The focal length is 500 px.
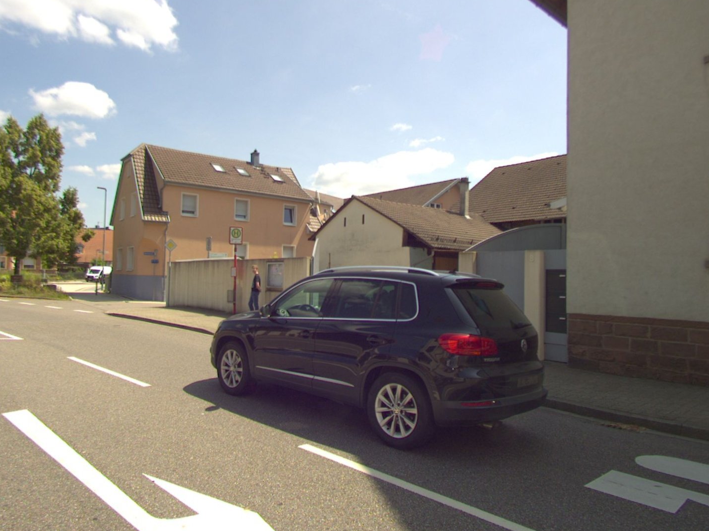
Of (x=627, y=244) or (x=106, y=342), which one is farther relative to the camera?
(x=106, y=342)

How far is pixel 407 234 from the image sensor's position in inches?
920

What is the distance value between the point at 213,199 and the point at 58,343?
21754 millimetres

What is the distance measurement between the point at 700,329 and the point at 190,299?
679 inches

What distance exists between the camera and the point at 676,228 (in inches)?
311

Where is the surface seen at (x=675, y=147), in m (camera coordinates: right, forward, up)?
(4.80, 7.91, 1.72)

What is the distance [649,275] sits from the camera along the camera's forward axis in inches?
320

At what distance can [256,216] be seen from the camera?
107ft

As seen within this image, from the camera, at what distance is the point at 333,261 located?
26861 mm

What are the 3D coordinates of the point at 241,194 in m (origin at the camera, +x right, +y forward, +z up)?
(-7.34, 31.60, 4.49)

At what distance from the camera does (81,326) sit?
13235 millimetres

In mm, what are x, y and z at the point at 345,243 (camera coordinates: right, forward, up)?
(-536, 26182, 1134)

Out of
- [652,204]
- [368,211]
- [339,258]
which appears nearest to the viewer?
[652,204]

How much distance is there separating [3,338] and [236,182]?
23.6 metres

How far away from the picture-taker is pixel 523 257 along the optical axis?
9.79 m

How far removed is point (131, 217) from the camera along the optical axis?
98.6ft

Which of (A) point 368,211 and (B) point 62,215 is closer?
(A) point 368,211

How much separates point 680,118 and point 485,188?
1167 inches

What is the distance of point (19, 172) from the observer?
30.6 metres

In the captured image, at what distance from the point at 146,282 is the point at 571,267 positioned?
25.4 meters

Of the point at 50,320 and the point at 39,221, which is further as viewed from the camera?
the point at 39,221

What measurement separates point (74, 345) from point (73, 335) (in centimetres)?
184

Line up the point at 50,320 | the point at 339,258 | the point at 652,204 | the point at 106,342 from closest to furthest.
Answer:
the point at 652,204 < the point at 106,342 < the point at 50,320 < the point at 339,258
